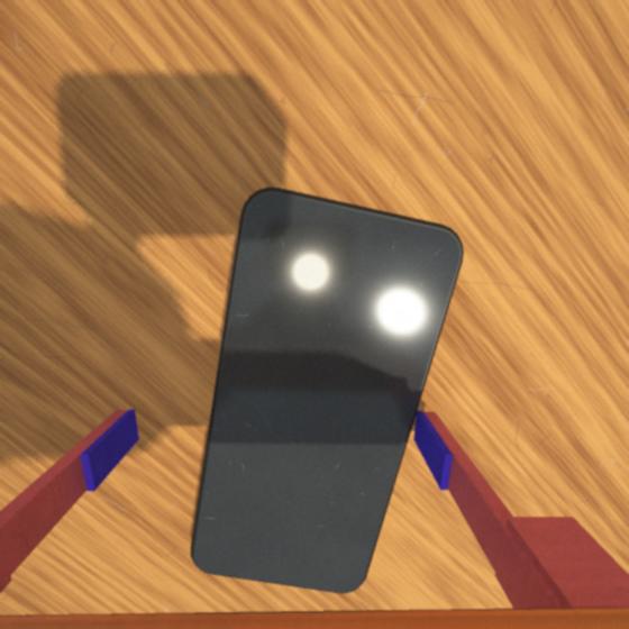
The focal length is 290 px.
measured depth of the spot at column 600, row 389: 11 cm
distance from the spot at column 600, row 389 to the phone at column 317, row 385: 11 cm
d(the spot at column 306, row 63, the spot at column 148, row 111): 5 cm
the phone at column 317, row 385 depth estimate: 10 cm
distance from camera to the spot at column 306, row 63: 9 cm
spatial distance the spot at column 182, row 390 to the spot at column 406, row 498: 10 cm
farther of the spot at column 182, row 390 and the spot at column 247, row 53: The spot at column 182, row 390
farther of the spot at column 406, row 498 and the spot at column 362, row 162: The spot at column 406, row 498
